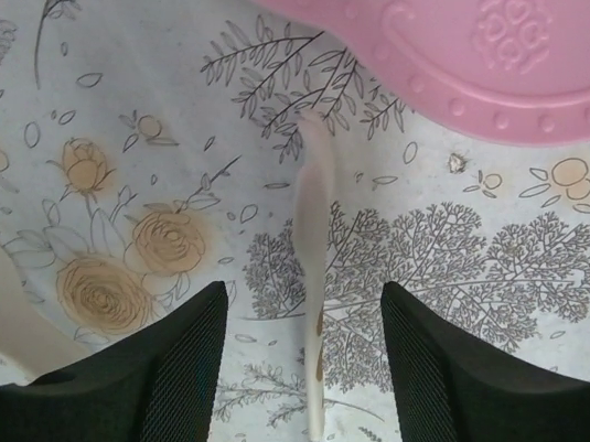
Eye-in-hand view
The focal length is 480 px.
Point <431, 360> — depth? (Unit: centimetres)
Roughly 9.2 centimetres
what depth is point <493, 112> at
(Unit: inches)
Roughly 4.9 inches
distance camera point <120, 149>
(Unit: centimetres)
Roughly 16.5 centimetres
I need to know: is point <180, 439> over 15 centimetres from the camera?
Nope
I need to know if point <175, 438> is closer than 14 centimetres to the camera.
Yep
